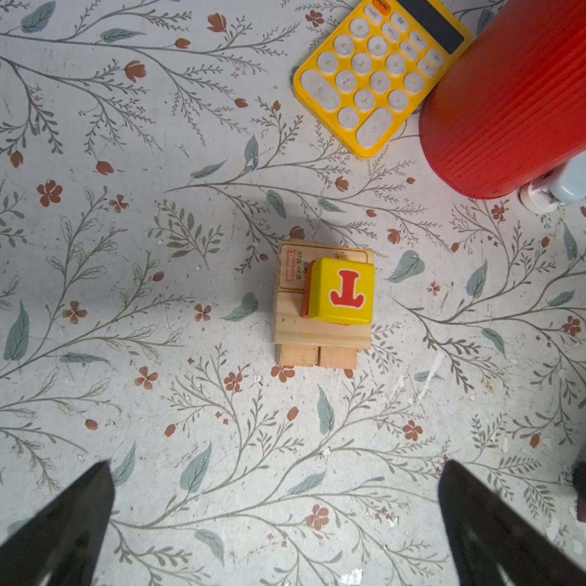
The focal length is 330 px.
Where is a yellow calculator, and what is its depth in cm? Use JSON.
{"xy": [374, 71], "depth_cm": 26.1}
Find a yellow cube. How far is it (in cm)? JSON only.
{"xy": [342, 289], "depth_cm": 16.7}
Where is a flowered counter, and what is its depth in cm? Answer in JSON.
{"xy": [9, 254], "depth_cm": 21.9}
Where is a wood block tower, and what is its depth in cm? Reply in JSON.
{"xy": [324, 315], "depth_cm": 16.5}
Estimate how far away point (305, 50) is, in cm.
26.9
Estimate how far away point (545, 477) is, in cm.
25.3
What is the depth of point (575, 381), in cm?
26.7
